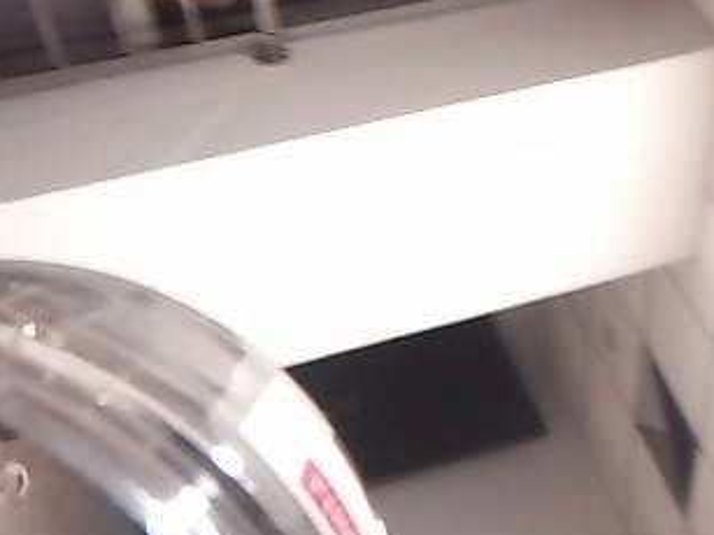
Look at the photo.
Calculate the distance from the spot at pixel (680, 357) to the spot at pixel (191, 268). [metres]

1.86 meters

Range to the spot at pixel (580, 336)? [metres]

4.93 meters

How far is the spot at pixel (610, 177) from me, looking through this camera? [metres]

3.32 meters

Which is farther out, the spot at pixel (538, 459) or the spot at pixel (680, 357)?

the spot at pixel (538, 459)

